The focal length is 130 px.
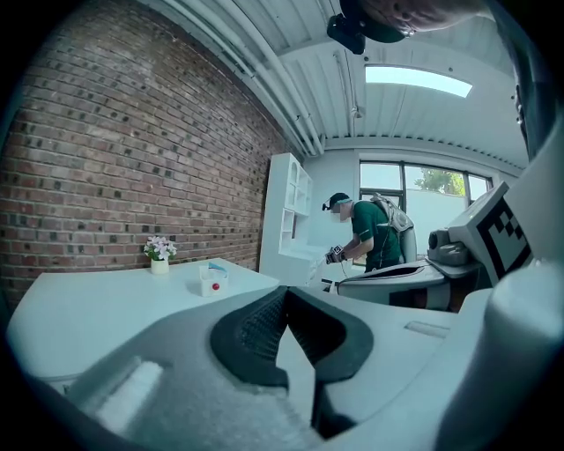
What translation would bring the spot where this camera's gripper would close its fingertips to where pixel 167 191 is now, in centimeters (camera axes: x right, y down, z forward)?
(-72.5, -25.4, 55.0)

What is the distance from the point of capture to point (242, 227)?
51.84 inches

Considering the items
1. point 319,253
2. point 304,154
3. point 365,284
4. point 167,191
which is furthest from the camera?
point 304,154

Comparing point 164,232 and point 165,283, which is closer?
point 165,283

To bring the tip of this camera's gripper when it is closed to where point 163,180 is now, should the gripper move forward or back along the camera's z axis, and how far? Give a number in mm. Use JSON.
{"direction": "forward", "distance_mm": 514}

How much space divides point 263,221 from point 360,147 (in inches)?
89.96

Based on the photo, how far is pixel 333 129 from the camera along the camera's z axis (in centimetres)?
206.6

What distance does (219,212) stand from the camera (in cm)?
104.8

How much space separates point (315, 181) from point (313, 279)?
180.5 centimetres

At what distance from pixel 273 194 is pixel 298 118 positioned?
3.795 feet

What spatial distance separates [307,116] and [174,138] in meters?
1.56

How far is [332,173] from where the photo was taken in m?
2.35

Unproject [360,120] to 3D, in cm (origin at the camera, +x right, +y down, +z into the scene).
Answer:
(127.3, -170.9, 167.1)

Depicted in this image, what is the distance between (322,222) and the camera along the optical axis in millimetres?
2370

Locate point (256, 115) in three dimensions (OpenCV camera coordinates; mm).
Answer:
(-310, -1222, 1241)

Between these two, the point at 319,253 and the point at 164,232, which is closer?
the point at 164,232

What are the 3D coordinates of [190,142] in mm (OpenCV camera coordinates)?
(-642, -567, 724)

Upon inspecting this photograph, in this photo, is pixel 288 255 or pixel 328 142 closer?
pixel 288 255

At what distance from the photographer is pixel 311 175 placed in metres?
2.49

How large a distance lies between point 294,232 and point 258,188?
42.20 inches

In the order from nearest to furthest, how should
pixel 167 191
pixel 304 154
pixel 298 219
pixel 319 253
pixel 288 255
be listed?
pixel 167 191 < pixel 288 255 < pixel 319 253 < pixel 298 219 < pixel 304 154

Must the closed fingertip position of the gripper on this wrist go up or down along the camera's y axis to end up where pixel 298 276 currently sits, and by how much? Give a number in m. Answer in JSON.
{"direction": "down", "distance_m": 0.486}

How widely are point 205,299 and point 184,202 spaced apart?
2.142 feet

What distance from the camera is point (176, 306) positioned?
36.5 cm

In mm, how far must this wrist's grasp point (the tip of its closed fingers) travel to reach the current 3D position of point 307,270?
1249

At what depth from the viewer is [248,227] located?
4.582ft

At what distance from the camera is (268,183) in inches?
59.27
